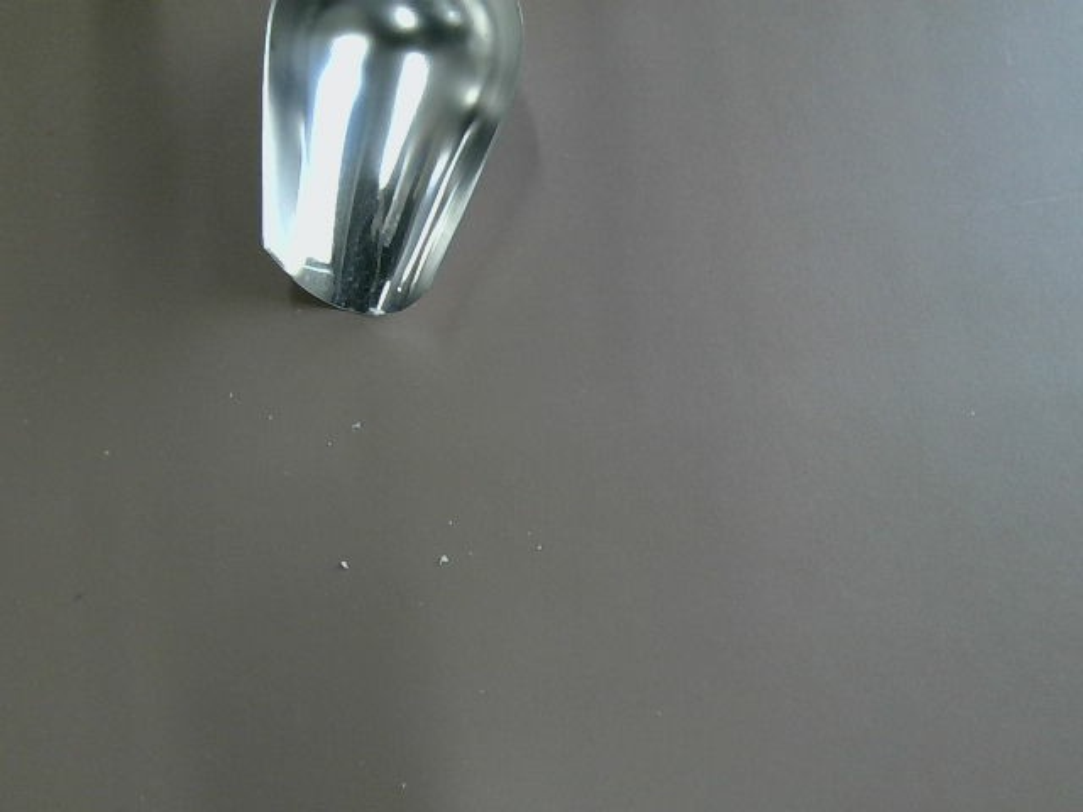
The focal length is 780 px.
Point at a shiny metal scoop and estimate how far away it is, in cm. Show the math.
Pixel: (390, 93)
Edges: (264, 157), (484, 157)
Apparent size = 484 - 264 = 220 px
Physical size ≈ 8.4 cm
Distance from the camera = focal length · physical size / apparent size = 780 · 8.4 / 220 = 29.8 cm
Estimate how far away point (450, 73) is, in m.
0.311
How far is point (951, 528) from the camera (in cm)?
31.5
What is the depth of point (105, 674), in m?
0.307
